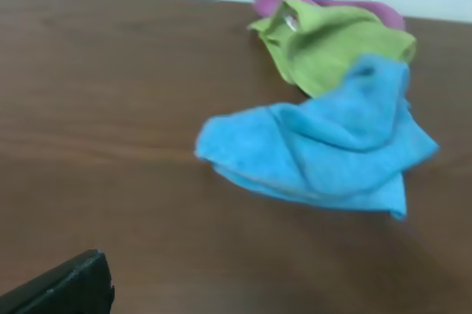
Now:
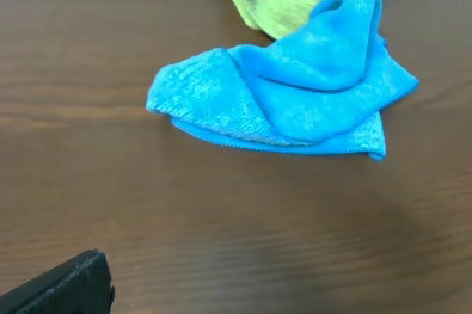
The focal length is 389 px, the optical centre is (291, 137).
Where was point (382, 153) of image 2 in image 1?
[402, 213]
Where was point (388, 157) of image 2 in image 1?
[408, 217]
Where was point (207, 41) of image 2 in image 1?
[247, 92]
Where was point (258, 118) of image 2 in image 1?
[293, 172]
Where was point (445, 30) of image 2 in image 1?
[465, 96]
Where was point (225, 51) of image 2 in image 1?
[268, 109]
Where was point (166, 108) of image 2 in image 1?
[214, 156]
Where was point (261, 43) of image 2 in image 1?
[296, 99]
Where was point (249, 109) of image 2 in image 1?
[286, 163]
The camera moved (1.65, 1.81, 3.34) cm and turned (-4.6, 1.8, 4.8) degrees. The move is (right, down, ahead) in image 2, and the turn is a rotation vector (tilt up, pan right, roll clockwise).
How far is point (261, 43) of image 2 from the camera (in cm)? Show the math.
Same point in image 1: (296, 99)
Lens distortion: small
Without the rotation = (296, 99) rotated by (4.6, -1.8, -4.8) degrees = (279, 67)
Disparity in y = 67 - 43 = 24 px
Pixels from centre = 67 - 137 = -70 px
Depth = (focal length * move down - pixels from centre * move ahead) / disparity = (389 * 1.81 - (-70) * 3.34) / 24 = (704.09 - (-233.8)) / 24 = 937.89 / 24 = 39.1 cm
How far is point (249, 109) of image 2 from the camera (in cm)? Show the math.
Same point in image 1: (286, 163)
Lens distortion: small
Without the rotation = (286, 163) rotated by (4.6, -1.8, -4.8) degrees = (275, 133)
Disparity in x = 275 - 249 = 26 px
Pixels from centre = 275 - 291 = -16 px
Depth = (focal length * move right - pixels from centre * move ahead) / disparity = (389 * 1.65 - (-16) * 3.34) / 26 = (641.85 - (-53.44)) / 26 = 695.29 / 26 = 26.7 cm
